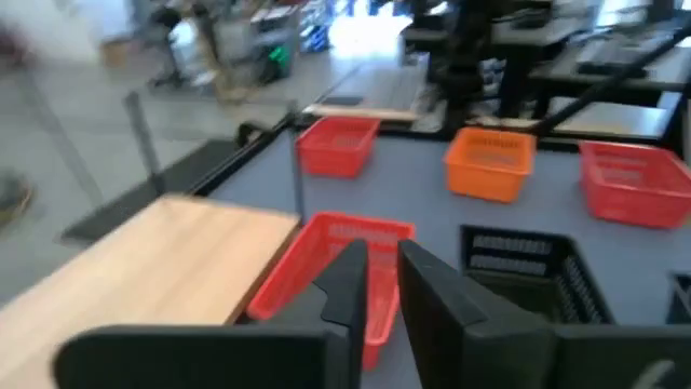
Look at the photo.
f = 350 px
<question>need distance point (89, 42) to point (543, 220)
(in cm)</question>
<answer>approx. 519.0 centimeters</answer>
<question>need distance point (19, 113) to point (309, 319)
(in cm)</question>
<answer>approx. 465.7 centimeters</answer>
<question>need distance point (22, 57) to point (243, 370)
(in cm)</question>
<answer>approx. 558.5 centimeters</answer>
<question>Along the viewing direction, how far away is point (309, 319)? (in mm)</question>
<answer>approx. 60 millimeters</answer>
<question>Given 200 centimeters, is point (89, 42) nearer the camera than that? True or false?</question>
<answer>false</answer>
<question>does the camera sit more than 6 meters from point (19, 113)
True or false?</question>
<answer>false</answer>
